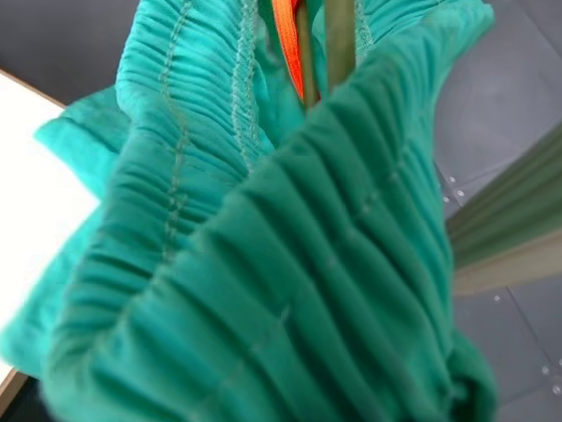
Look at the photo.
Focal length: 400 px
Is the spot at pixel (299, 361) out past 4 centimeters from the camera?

Yes.

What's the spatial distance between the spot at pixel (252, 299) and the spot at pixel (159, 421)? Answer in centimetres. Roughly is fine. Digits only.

3

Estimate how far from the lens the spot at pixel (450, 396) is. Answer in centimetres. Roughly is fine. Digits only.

7

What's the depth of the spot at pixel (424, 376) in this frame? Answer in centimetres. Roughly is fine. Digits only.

7

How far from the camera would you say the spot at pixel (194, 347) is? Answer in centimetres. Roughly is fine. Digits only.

7

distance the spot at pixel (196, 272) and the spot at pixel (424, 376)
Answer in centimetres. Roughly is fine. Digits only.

5

